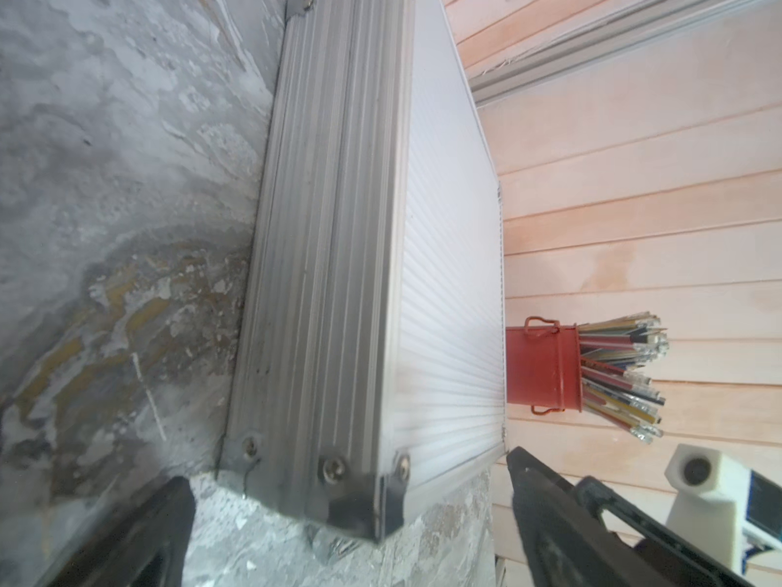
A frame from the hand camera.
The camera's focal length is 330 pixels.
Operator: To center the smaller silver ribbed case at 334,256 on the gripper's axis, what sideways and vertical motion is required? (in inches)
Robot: 0.3 in to the left, then 2.1 in up
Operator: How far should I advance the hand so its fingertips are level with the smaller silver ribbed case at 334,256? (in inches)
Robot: 1.4 in
